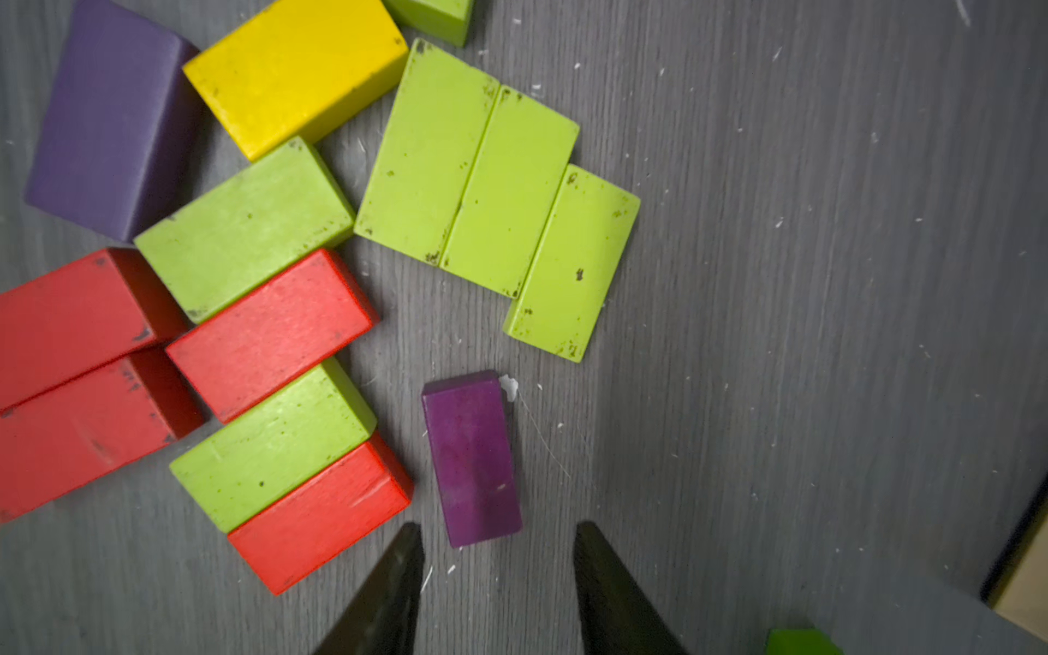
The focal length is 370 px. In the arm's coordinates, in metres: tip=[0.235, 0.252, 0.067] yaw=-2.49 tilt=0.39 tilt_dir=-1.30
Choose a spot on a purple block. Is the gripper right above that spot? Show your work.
Purple block: pixel (464, 408)
Going straight down, the gripper lands at: (492, 465)
Offset right in the picture ≈ -0.009 m
Offset up in the picture ≈ 0.021 m
Picture right, in the arm's axes = (cos(yaw), sin(yaw)) = (cos(-2.49), sin(-2.49)) = (-0.795, -0.606)
Picture up, in the arm's axes = (-sin(yaw), cos(yaw)) = (0.606, -0.795)
Move = offset right · picture right + offset up · picture up = -0.009 · (-0.795, -0.606) + 0.021 · (0.606, -0.795) = (0.020, -0.011) m
Target = tip + move = (0.235, 0.252) + (0.020, -0.011) = (0.255, 0.241) m
Length of the move = √(0.020² + (-0.011)²) = 0.023 m
Lined up (within 0.02 m)? 0.023 ≥ 0.02, so no
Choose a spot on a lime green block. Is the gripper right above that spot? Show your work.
Lime green block: pixel (278, 212)
Going straight down, the gripper lands at: (492, 465)
Offset right in the picture ≈ -0.068 m
Offset up in the picture ≈ 0.082 m
Picture right, in the arm's axes = (cos(yaw), sin(yaw)) = (cos(-2.49), sin(-2.49)) = (-0.795, -0.606)
Picture up, in the arm's axes = (-sin(yaw), cos(yaw)) = (0.606, -0.795)
Move = offset right · picture right + offset up · picture up = -0.068 · (-0.795, -0.606) + 0.082 · (0.606, -0.795) = (0.104, -0.024) m
Target = tip + move = (0.235, 0.252) + (0.104, -0.024) = (0.339, 0.228) m
Length of the move = √(0.104² + (-0.024)²) = 0.107 m
Lined up (within 0.02 m)? 0.107 ≥ 0.02, so no
